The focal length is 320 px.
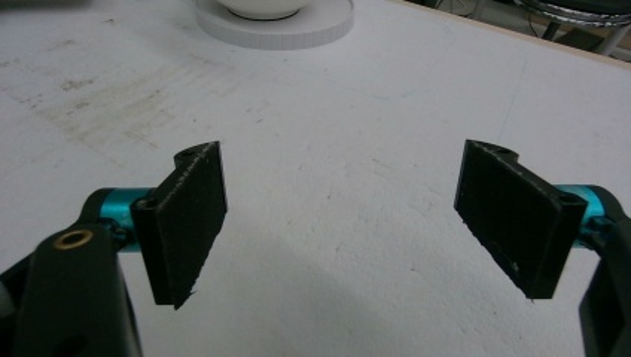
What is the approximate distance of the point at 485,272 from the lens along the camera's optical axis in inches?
6.20

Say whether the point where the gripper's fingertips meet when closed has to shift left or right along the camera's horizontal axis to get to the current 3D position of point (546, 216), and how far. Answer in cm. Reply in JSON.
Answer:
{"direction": "right", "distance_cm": 4.6}

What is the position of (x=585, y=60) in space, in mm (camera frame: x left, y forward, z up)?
(-270, 319, 118)

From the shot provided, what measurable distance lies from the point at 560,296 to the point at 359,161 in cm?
12.3

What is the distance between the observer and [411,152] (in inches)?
8.39

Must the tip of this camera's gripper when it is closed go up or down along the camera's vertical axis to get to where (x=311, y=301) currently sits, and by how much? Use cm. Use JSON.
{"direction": "down", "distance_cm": 4.6}

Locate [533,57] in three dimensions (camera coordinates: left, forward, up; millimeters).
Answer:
(-217, 317, 121)

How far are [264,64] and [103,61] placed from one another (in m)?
0.131

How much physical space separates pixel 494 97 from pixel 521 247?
22.1 cm

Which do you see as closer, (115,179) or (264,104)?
(115,179)

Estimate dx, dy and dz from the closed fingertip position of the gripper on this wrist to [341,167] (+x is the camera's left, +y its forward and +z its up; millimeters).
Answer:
(-8, 88, 16)

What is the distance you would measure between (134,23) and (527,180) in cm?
36.1

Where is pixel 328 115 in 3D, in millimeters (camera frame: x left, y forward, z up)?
(-10, 235, 47)

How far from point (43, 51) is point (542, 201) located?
36.0cm

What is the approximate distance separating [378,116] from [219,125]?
0.114 m

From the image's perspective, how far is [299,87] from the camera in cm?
25.7

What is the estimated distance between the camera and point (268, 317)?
5.42 inches

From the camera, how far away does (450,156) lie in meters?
0.212

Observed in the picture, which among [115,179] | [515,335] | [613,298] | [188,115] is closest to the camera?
[613,298]

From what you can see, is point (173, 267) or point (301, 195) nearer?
point (173, 267)

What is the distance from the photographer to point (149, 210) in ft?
0.237

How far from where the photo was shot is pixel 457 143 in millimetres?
222

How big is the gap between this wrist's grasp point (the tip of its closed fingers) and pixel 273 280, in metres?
0.060

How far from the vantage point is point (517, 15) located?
5.985 feet

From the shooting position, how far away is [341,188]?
0.620ft

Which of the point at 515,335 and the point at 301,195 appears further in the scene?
the point at 301,195

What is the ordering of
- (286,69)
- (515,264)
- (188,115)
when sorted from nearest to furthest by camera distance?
1. (515,264)
2. (188,115)
3. (286,69)
